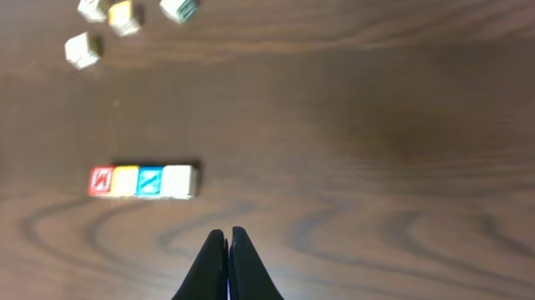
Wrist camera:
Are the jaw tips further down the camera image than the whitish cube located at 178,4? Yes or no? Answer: Yes
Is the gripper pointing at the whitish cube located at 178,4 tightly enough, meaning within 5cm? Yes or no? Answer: No
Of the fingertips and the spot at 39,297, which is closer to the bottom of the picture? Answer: The spot at 39,297
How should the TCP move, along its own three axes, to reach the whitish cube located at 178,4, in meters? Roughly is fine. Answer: 0.06m left; 0.05m up; 0.38m forward
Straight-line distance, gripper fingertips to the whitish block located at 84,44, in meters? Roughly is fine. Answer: 0.43m
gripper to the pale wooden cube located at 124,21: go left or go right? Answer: Left
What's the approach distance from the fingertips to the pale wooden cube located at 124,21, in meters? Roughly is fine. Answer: 0.40m
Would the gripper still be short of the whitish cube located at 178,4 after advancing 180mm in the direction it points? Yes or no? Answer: Yes
